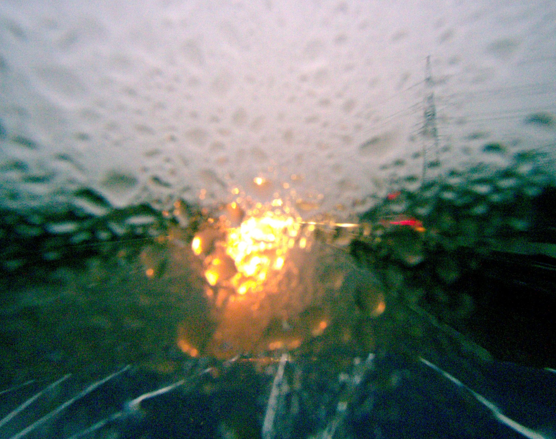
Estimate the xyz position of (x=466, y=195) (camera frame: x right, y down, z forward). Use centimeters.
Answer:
(4271, -538, 5746)

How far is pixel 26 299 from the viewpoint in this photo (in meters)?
6.48

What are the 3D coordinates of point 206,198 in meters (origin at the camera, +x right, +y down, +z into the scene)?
(-15.96, -4.57, 58.79)

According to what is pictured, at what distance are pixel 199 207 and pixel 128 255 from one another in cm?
4477

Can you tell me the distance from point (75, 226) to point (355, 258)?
107 ft

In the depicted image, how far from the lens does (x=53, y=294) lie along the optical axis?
6.85 m

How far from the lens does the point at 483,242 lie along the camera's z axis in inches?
188

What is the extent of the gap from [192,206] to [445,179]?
177 feet

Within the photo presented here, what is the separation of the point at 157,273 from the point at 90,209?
101 feet

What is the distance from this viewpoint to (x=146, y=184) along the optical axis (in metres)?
39.4

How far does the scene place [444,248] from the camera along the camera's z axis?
275 inches

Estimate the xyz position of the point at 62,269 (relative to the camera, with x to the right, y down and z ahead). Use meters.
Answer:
(-9.05, 2.11, 11.12)

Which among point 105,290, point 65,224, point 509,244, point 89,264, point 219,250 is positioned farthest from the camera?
point 65,224

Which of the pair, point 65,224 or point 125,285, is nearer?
point 125,285

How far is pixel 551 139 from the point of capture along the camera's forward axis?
38481 millimetres

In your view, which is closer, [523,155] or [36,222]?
[36,222]

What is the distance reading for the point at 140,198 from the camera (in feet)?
128

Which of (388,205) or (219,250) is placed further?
(388,205)

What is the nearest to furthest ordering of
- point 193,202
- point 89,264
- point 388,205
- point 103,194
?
point 89,264 < point 103,194 < point 193,202 < point 388,205

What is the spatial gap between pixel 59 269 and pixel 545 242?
49.5ft

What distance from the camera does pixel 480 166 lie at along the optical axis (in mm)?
59654

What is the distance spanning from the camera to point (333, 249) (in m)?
13.9

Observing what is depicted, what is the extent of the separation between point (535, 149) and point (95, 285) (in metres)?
75.4
